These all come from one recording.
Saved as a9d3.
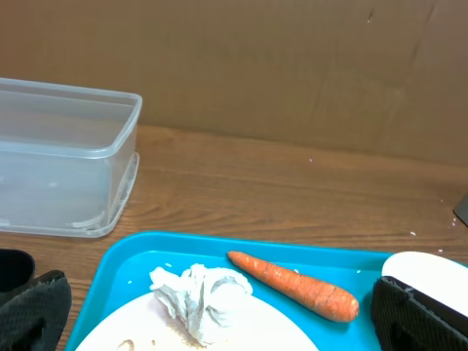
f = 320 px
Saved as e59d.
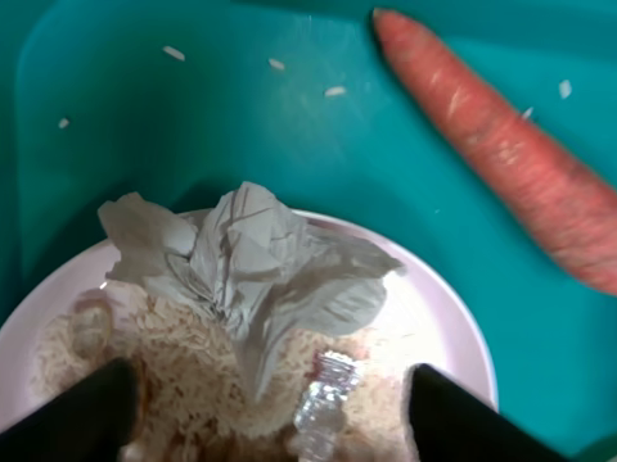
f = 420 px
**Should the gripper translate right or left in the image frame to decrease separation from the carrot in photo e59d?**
Right

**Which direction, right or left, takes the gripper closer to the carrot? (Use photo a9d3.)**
Right

